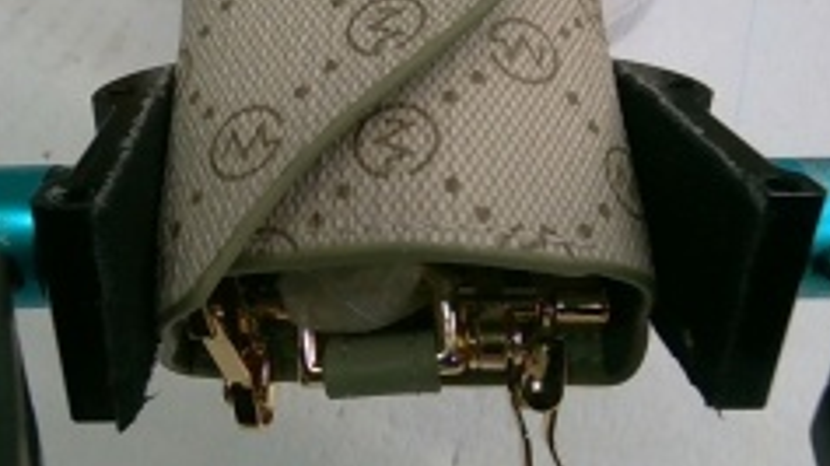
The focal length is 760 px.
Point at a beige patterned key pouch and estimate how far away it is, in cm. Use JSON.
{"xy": [400, 141], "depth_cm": 8.7}
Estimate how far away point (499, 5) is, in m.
0.09
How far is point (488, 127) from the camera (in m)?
0.09
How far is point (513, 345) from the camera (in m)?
0.09
